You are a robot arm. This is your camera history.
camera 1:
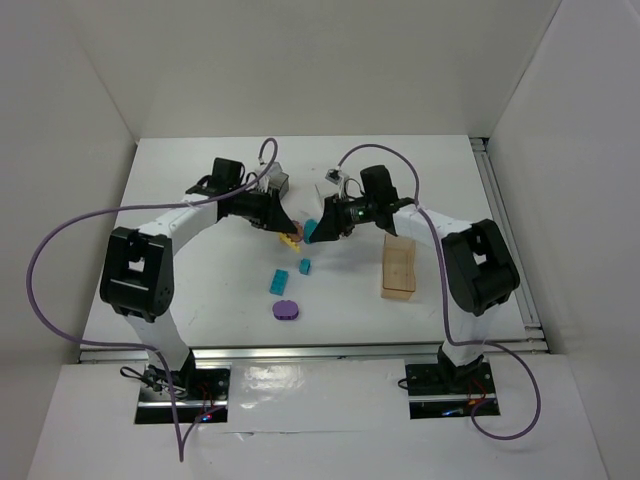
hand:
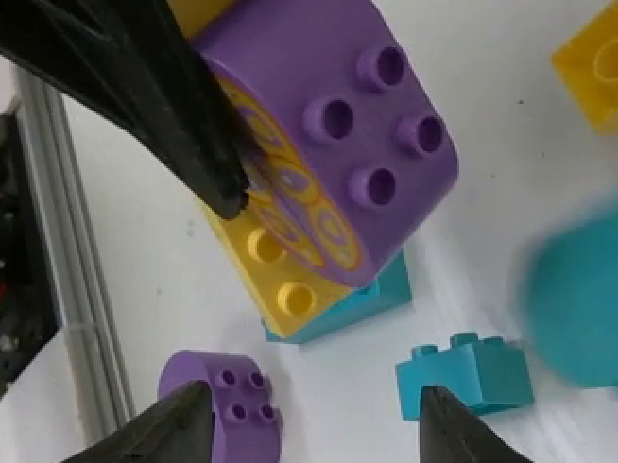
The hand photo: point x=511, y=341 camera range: 10 inches
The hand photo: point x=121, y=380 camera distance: 16 inches
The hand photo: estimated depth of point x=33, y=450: 19 inches
